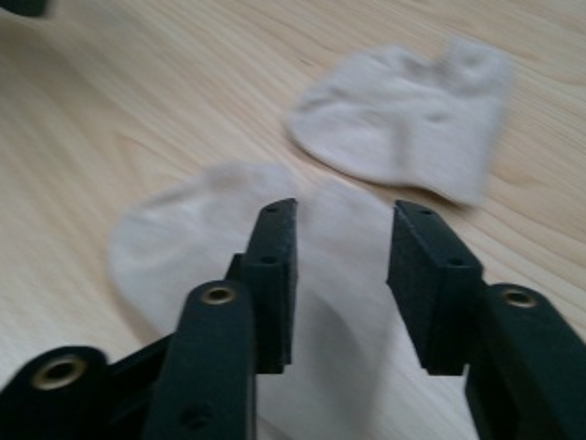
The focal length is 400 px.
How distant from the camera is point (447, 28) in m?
0.25

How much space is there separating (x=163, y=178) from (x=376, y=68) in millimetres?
110

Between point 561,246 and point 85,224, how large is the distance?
0.645 ft

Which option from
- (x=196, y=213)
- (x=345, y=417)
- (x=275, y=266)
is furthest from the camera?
(x=196, y=213)

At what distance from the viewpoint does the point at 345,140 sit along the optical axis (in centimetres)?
18.1

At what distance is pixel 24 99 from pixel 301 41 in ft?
0.49

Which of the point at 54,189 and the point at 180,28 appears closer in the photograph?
the point at 54,189

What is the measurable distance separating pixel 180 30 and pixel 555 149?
0.717 feet

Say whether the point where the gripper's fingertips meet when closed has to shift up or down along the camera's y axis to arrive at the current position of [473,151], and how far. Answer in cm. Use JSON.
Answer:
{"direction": "up", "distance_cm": 3.6}

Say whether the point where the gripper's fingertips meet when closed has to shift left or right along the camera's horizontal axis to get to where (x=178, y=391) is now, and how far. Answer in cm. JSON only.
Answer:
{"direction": "left", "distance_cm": 2.9}

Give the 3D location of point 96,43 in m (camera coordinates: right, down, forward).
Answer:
(-0.110, -0.099, 0.227)

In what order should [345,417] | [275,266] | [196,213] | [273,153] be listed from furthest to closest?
[273,153], [196,213], [345,417], [275,266]

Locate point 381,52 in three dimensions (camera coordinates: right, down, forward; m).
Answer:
(0.043, -0.081, 0.191)

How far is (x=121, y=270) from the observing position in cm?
14.8

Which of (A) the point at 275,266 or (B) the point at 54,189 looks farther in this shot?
(B) the point at 54,189

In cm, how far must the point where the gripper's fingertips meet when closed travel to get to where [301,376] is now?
4.6

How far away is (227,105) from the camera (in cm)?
20.3

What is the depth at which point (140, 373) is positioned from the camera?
6.6 centimetres

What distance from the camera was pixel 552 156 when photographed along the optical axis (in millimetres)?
193

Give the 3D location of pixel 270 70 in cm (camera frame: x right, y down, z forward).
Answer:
(-1.2, -8.3, 22.1)

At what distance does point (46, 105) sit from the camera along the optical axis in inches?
7.79

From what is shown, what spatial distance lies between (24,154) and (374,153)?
0.15 metres

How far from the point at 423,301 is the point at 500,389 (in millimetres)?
22

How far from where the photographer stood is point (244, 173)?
0.18 m

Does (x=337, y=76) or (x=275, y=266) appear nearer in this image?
(x=275, y=266)

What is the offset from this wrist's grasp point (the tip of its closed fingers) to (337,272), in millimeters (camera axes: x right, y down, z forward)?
(3, 14, 41)

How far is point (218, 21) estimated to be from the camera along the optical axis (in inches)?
9.66
